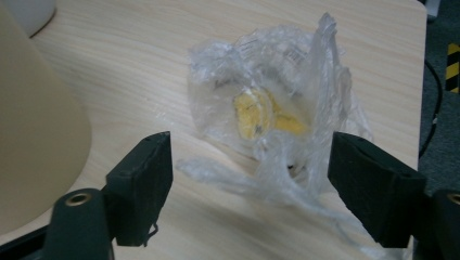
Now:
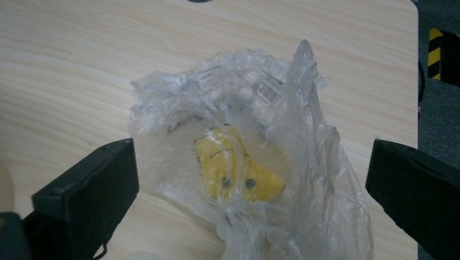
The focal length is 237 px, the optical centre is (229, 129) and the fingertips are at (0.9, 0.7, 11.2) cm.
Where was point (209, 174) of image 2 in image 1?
[246, 121]
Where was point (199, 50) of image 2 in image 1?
[234, 35]
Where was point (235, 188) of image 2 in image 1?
[266, 132]
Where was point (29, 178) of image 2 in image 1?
[102, 120]
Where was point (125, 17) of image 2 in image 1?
[174, 8]
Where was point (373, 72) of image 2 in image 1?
[384, 57]
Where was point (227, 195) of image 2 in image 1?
[259, 136]
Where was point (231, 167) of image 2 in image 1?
[263, 116]
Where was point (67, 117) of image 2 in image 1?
[130, 79]
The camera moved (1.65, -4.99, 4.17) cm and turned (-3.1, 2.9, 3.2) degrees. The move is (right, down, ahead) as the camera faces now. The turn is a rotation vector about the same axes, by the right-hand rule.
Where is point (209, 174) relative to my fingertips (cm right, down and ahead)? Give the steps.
Match in image 1: (246, 121)
Lens distortion: small
With the camera's turn undone = (246, 121) rotated by (3.1, -2.9, -3.2) degrees = (233, 108)
Parallax in y = 108 - 174 = -66 px
Pixels from centre = 108 - 129 = -21 px
Depth = (focal length · move down - pixels from centre · move ahead) / parallax = (237 · (-4.99) - (-21) · 4.17) / (-66) = (-1182.63 - (-87.57)) / (-66) = -1095.06 / (-66) = 16.6 cm
Right of the camera = (x - centre x) · depth / focal length = (209 - 229) · 16.6 / 237 = -1.4 cm
Down from the camera = (y - centre y) · depth / focal length = (174 - 129) · 16.6 / 237 = 3.2 cm
From the fingertips = (right, down, depth) - fingertips = (-1.4, 3.2, 16.6) - (0.9, 0.7, 11.2) = (-2.3, 2.5, 5.4) cm
If I closed now, would that point be between the fingertips? no
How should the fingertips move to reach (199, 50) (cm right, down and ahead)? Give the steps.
Match in image 1: (234, 35)
Lens distortion: small
With the camera's turn undone = (234, 35) rotated by (3.1, -2.9, -3.2) degrees = (216, 20)
Parallax in y = 20 - 50 = -30 px
Pixels from centre = 20 - 129 = -109 px
Depth = (focal length · move down - pixels from centre · move ahead) / parallax = (237 · (-4.99) - (-109) · 4.17) / (-30) = (-1182.63 - (-454.53)) / (-30) = -728.1 / (-30) = 24.3 cm
Right of the camera = (x - centre x) · depth / focal length = (199 - 229) · 24.3 / 237 = -3.1 cm
Down from the camera = (y - centre y) · depth / focal length = (50 - 129) · 24.3 / 237 = -8.1 cm
From the fingertips = (right, down, depth) - fingertips = (-3.1, -8.1, 24.3) - (0.9, 0.7, 11.2) = (-4.0, -8.8, 13.1) cm
If I closed now, would that point be between the fingertips? no
